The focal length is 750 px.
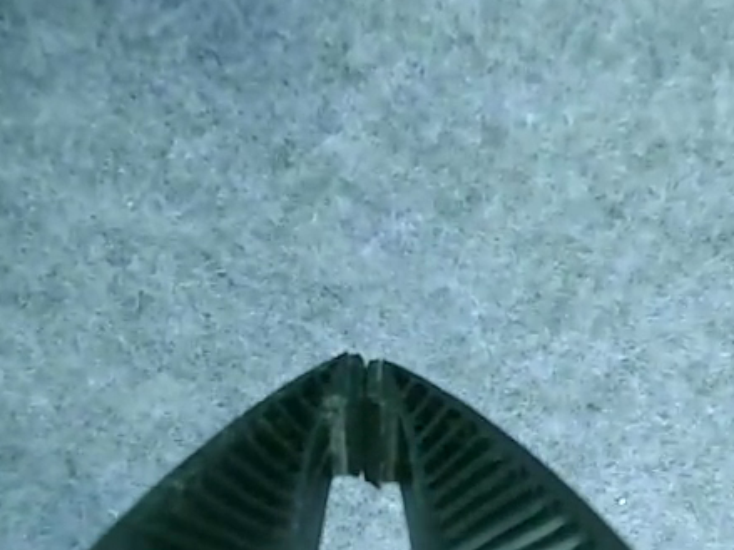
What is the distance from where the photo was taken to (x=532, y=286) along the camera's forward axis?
0.189m

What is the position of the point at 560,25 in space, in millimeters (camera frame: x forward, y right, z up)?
(168, 45, 57)

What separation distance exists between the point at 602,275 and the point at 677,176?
0.100 ft

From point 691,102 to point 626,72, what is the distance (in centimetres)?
1.8

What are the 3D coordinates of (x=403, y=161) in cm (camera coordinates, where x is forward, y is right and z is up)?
(17.9, 0.9, 2.7)

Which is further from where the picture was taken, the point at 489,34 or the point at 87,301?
the point at 87,301

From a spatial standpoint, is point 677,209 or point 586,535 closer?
point 586,535

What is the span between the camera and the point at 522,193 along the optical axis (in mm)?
181

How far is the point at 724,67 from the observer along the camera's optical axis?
0.171 metres

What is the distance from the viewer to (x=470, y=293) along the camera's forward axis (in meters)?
0.190

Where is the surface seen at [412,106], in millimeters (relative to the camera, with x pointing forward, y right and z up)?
(175, 11, 40)

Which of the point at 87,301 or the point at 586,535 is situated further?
the point at 87,301

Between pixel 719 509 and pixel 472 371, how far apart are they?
0.280 ft

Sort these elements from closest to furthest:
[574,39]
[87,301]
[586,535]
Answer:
1. [586,535]
2. [574,39]
3. [87,301]

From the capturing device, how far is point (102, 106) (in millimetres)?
177

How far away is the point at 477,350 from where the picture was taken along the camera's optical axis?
19.6cm

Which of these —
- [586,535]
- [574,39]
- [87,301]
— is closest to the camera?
[586,535]

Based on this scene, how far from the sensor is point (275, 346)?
19.6 cm

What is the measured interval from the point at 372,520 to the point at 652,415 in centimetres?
8.3

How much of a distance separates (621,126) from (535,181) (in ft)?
0.079

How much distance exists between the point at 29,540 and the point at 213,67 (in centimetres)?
13.7

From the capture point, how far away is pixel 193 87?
0.575 ft

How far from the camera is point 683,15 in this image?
0.167m
